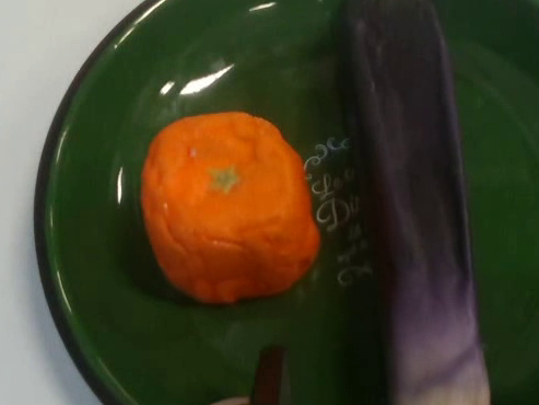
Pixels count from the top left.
Query: Suppose I rotate this shot 90° counterclockwise to make it portrait. Will the long purple eggplant sit lower or higher in the frame than the orange fruit @ (230, 206)?
Result: higher
Query: Moving the long purple eggplant which way, left or right, would make it less off-centre in the picture?
Result: left
